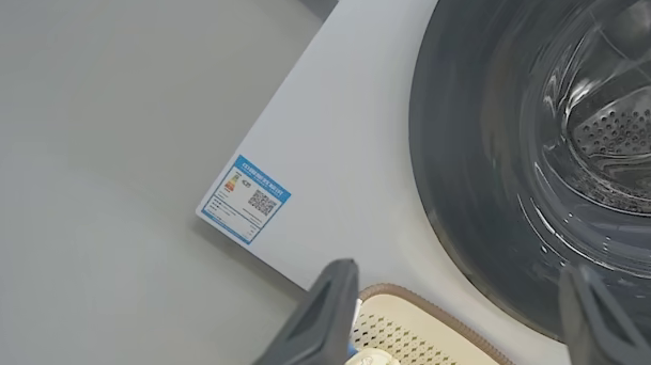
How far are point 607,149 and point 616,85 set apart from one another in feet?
0.21

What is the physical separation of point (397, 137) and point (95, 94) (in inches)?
17.57

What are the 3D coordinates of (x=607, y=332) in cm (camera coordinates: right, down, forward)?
(4.6, 2.5, 7.8)

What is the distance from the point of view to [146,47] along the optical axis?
0.86 meters

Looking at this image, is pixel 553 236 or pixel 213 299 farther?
pixel 213 299

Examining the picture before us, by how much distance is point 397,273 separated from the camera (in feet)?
1.82

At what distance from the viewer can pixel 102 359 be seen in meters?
0.53

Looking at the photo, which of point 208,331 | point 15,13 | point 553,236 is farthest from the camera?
point 15,13

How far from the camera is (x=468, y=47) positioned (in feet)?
1.28

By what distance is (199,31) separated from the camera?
93.7cm

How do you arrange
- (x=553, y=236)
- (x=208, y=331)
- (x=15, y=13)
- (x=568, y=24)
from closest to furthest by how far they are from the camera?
(x=568, y=24)
(x=553, y=236)
(x=208, y=331)
(x=15, y=13)

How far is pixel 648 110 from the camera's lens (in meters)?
0.43

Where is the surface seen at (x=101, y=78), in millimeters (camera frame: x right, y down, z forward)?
(-281, -134, 768)

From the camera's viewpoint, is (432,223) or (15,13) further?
(15,13)

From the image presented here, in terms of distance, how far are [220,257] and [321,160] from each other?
22.1cm

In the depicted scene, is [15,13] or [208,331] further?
[15,13]

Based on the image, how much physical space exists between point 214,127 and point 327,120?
1.196 feet

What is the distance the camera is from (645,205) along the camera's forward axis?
0.48m

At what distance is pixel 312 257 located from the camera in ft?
1.89

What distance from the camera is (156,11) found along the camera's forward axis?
0.92 metres

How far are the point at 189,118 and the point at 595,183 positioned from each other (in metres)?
0.56

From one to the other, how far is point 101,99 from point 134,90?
0.171 feet

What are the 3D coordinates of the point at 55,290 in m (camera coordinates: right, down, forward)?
(-0.247, 0.103, 0.558)
